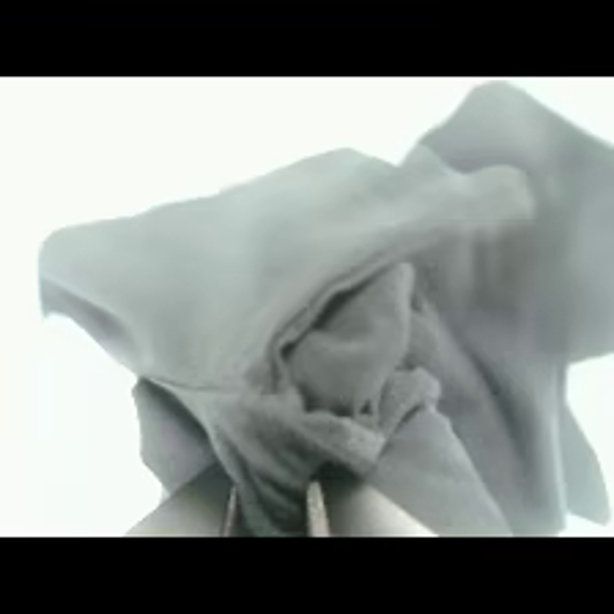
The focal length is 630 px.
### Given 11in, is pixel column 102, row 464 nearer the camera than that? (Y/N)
N

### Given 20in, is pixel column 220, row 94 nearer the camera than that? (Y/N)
Y

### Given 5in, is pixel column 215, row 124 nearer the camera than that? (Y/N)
N

